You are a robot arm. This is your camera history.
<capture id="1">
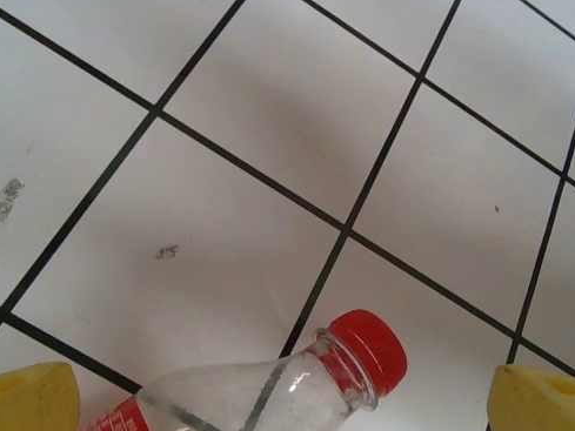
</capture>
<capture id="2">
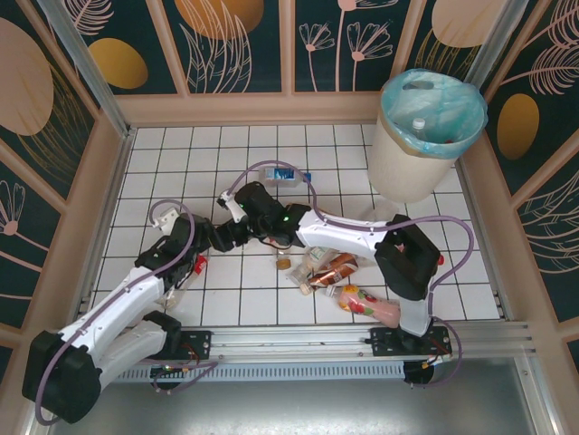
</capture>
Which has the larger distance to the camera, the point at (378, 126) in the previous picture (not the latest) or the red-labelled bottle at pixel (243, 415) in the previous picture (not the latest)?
The point at (378, 126) in the previous picture (not the latest)
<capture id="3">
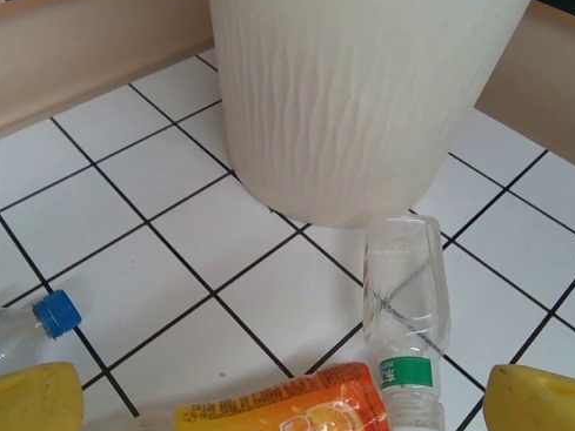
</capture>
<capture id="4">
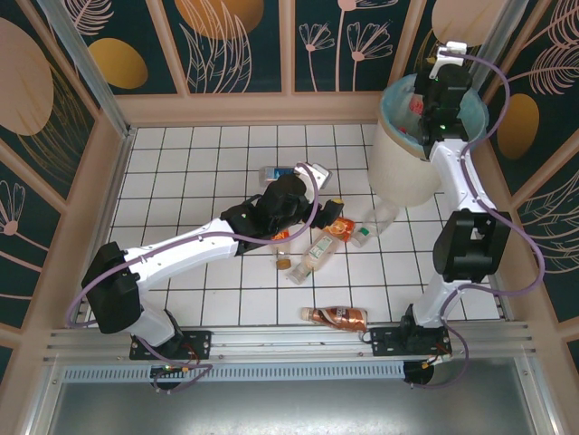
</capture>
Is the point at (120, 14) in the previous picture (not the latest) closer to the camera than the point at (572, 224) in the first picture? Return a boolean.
False
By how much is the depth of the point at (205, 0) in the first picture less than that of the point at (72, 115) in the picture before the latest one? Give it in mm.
292 mm
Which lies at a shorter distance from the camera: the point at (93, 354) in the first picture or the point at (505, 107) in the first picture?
The point at (93, 354) in the first picture
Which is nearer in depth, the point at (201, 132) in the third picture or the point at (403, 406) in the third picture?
The point at (403, 406) in the third picture
